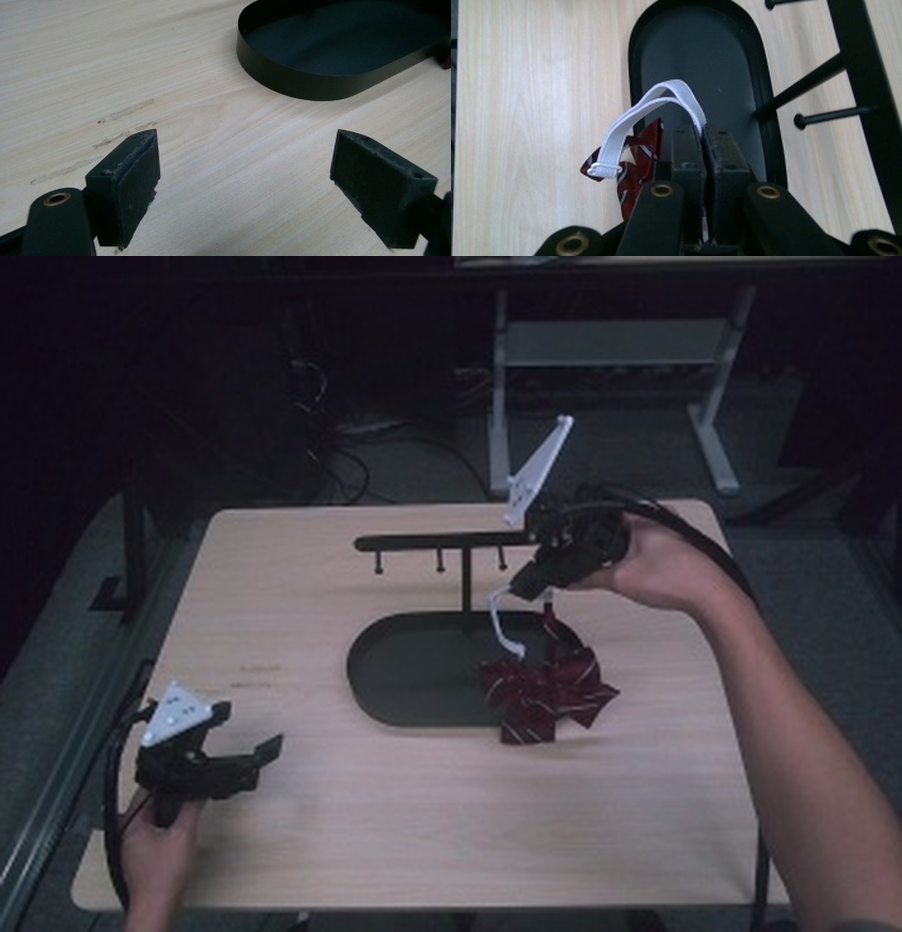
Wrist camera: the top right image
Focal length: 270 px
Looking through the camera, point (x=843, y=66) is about 16 centimeters away.
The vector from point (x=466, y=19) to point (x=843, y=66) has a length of 40 centimeters.
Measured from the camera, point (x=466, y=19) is 32 centimeters away.
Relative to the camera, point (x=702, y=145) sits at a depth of 11 centimeters.
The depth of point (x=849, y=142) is 33 centimeters.
